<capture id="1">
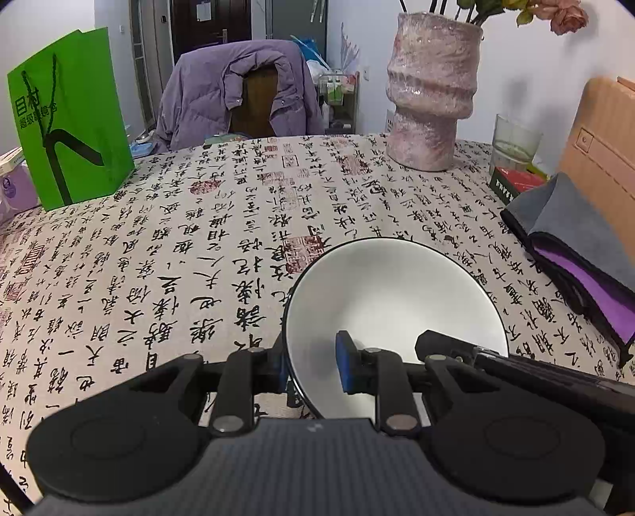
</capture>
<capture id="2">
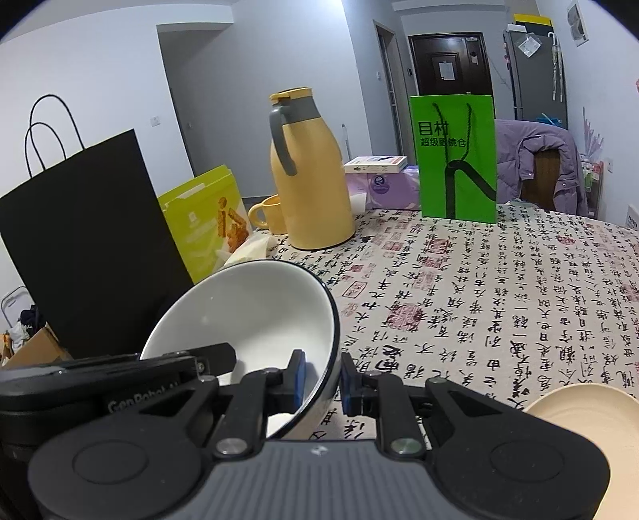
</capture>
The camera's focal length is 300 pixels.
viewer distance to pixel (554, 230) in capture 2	50 cm
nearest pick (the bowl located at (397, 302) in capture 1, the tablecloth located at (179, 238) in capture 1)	the bowl
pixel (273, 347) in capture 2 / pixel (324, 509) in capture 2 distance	14 cm
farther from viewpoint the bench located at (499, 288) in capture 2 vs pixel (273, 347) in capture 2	the bench located at (499, 288) in capture 2
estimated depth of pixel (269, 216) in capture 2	71 cm
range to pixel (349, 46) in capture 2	215 cm
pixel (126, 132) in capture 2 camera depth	36 cm
